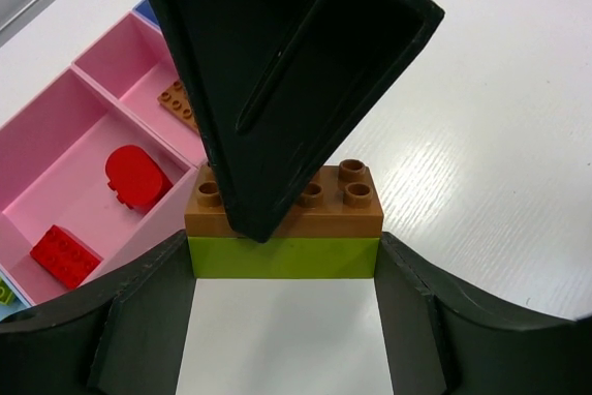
In this photo, which way must the wide pink tray @ column 41, row 180 travel vertically to reach the yellow-green lego @ column 218, row 256: up or down?
(1) up
(2) down
=> (2)
If the camera stays put, does the wide pink tray @ column 41, row 180 need to go right or left to end up horizontally centred?
(1) right
(2) left
=> (1)
What horizontal direction, left or right, takes the wide pink tray @ column 41, row 180 to the orange lego @ column 337, row 206 in this picture?
(1) right
(2) left
=> (1)
